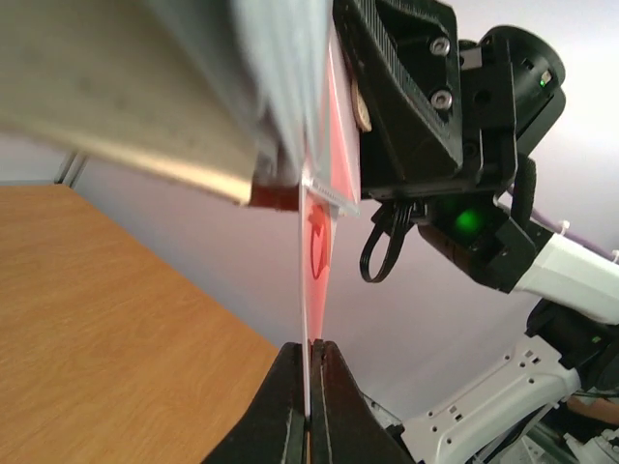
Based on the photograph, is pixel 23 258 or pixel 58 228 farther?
pixel 58 228

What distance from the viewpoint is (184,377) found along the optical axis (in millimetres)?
529

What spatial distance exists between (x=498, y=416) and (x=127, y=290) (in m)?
0.55

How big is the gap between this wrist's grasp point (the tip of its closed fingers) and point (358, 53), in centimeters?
8.0

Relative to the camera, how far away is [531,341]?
0.42m

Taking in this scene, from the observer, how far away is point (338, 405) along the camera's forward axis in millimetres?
64

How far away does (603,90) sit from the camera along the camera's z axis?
60.1cm

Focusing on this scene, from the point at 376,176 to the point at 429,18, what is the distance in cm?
5.6

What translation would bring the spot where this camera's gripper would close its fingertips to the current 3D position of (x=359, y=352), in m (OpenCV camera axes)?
(0.104, 0.209, 0.650)

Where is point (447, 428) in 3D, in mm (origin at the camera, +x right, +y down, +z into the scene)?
(154, 218, 410)

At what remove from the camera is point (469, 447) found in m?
0.40

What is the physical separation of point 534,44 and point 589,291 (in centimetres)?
22.6

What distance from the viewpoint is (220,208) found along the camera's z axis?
74.8 cm

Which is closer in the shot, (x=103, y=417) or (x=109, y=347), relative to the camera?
(x=103, y=417)

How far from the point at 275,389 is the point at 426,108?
9.2 cm

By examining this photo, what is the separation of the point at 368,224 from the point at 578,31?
451 millimetres

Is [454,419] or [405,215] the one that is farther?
[454,419]

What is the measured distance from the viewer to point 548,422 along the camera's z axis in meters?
1.23

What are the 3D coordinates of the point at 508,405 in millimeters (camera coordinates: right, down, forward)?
(214, 187, 397)

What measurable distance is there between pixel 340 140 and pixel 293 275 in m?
0.65

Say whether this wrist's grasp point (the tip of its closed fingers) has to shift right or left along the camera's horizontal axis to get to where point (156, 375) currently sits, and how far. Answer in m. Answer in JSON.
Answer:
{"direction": "left", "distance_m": 0.202}

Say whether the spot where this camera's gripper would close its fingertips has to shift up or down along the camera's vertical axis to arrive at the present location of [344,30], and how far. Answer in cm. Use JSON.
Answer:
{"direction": "up", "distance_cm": 8.2}

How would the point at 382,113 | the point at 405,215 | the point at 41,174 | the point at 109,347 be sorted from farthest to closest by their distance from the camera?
the point at 41,174 → the point at 109,347 → the point at 405,215 → the point at 382,113

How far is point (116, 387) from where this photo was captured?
453 millimetres

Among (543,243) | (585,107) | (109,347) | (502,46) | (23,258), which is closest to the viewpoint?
(502,46)

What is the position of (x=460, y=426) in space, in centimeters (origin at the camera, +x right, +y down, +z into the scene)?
(16.7, 21.3, 40.5)

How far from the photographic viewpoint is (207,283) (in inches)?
30.17
